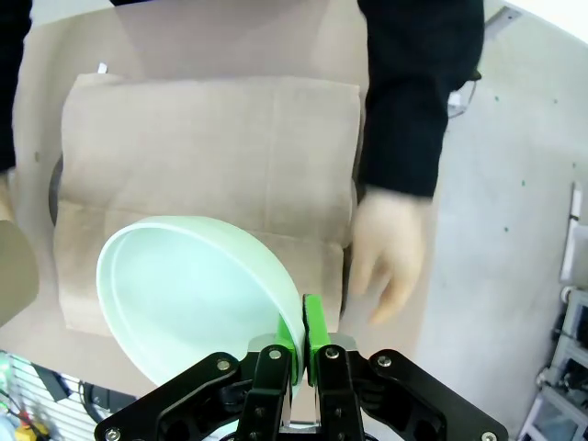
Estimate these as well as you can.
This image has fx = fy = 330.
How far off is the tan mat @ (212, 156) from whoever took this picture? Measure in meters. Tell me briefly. The distance from the camera to the tan mat @ (212, 156) is 0.394 meters.
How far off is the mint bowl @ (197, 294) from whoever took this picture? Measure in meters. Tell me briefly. The distance from the camera to the mint bowl @ (197, 294) is 0.167 meters.
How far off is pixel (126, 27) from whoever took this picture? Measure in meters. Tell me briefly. The distance from the camera to pixel (126, 27) is 0.378 meters.
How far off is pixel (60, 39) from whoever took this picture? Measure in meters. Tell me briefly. The distance from the camera to pixel (60, 39) is 0.375 meters.
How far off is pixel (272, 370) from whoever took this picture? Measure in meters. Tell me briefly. The distance from the camera to pixel (272, 370) is 0.096 meters.
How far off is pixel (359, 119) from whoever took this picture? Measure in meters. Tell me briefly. The distance from the camera to pixel (359, 119) is 0.390 meters.
